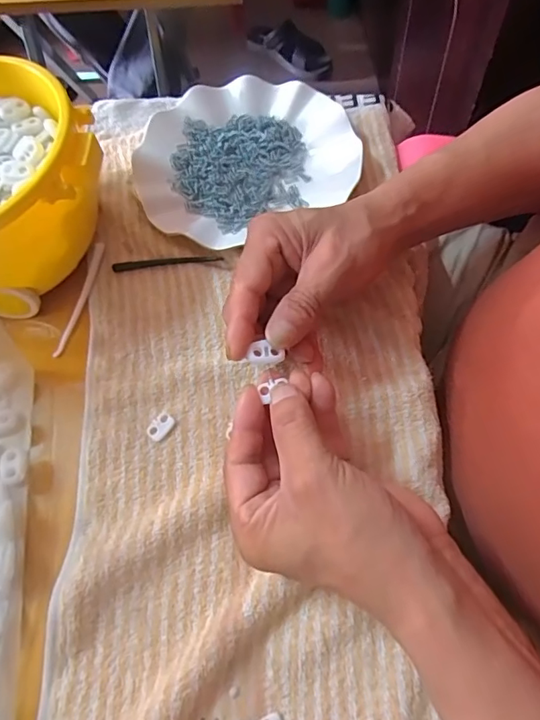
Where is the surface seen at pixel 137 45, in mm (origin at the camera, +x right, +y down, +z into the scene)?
(-257, -620, 936)

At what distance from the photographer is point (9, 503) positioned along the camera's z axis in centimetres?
30.5

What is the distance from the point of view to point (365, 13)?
4.029ft

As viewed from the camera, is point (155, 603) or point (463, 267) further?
point (463, 267)

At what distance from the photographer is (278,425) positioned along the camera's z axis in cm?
25.8

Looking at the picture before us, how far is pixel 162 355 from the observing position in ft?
1.179

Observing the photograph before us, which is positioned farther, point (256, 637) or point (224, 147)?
point (224, 147)

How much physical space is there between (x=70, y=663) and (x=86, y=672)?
0.010m

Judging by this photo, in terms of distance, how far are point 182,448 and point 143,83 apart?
0.985 m

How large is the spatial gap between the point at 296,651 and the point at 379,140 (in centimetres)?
38.8

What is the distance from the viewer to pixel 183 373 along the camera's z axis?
1.152 ft

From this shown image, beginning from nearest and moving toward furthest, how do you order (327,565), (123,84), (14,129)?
(327,565)
(14,129)
(123,84)

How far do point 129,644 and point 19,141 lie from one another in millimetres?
330

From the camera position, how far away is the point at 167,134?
420 mm

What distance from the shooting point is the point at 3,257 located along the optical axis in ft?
1.016

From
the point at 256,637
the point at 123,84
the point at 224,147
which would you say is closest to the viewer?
the point at 256,637

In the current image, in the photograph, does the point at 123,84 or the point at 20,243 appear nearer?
the point at 20,243

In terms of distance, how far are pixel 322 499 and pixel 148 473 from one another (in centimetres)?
14.2

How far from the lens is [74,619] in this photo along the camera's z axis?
28.9 centimetres

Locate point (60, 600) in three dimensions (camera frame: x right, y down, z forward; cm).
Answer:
(-11.4, 12.8, 29.1)

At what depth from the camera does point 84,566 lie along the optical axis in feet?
0.971

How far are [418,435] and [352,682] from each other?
13.9 centimetres

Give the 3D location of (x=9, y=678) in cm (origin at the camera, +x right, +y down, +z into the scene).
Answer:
(-13.6, 16.4, 28.5)
